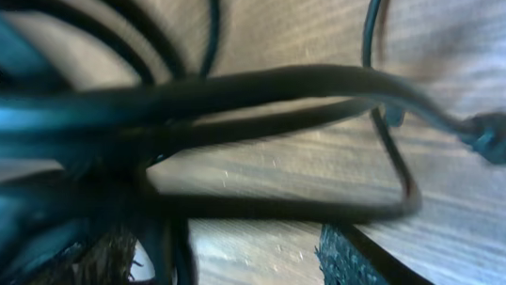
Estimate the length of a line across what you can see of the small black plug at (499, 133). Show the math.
Real span ~ 2.2 cm
Edge pixels: (499, 113), (499, 164)
Apparent span = 164 - 113 = 51 px
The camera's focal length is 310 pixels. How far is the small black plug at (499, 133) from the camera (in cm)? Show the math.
Distance from the camera = focal length * real span / apparent span = 310 * 2.2 / 51 = 13.4 cm
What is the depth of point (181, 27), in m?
0.34
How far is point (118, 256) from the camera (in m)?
0.07
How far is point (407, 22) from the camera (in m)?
0.16
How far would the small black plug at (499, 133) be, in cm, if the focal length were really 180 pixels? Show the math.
Distance from the camera = focal length * real span / apparent span = 180 * 2.2 / 51 = 7.8 cm
